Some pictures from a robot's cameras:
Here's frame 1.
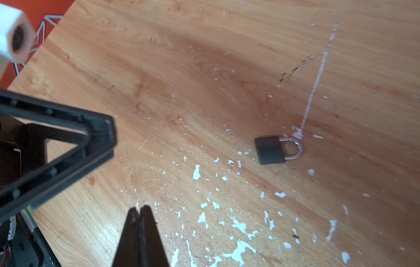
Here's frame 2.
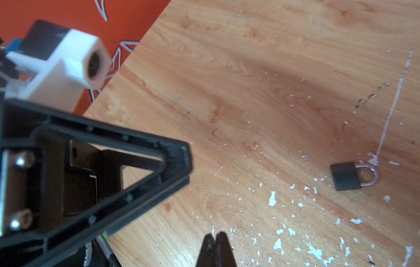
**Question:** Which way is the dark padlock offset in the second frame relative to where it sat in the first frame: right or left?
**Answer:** right

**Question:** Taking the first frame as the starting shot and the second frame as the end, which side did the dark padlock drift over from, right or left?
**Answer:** left

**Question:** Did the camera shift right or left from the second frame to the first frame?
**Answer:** right

